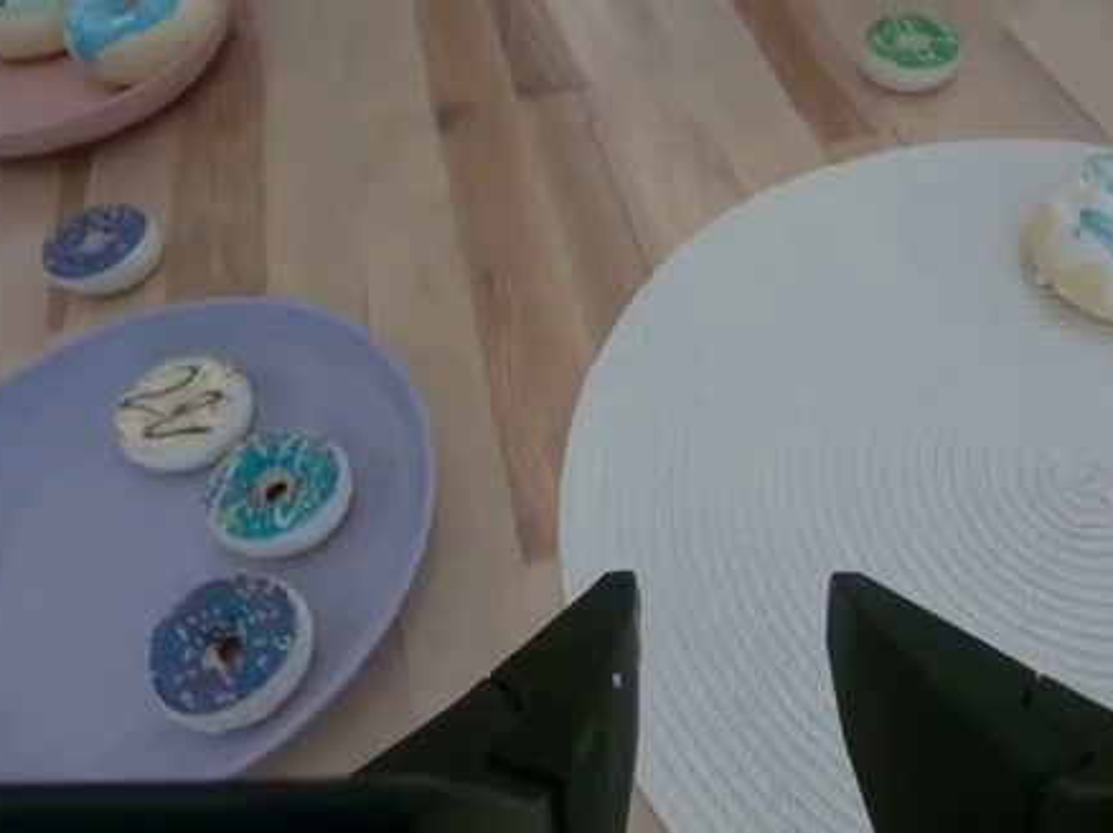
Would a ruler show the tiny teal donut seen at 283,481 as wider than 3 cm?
yes

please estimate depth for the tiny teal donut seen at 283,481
~0.287 m

